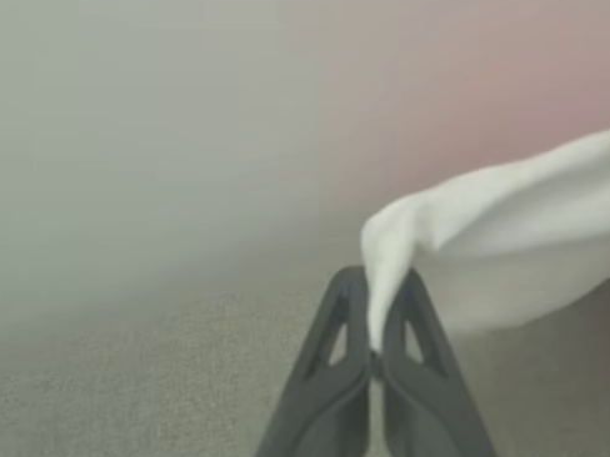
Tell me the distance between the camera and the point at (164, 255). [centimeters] 44.1cm.
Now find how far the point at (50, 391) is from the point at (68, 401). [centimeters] 1.7cm.
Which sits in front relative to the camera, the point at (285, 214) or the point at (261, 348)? The point at (261, 348).
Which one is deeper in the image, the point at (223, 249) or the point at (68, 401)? The point at (223, 249).
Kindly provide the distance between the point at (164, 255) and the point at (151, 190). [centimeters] 4.8cm.
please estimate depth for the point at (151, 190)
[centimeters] 42.0cm.
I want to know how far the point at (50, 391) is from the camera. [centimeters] 32.3cm.
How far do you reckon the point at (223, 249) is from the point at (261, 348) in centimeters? 15.3cm.
